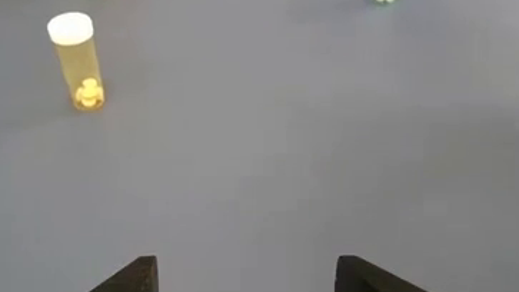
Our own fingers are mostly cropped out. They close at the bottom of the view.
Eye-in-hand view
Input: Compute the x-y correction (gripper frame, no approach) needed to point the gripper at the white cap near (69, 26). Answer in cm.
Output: 10 centimeters to the left; 6 centimeters up.
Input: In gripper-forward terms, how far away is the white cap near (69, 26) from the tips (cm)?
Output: 21 centimeters.
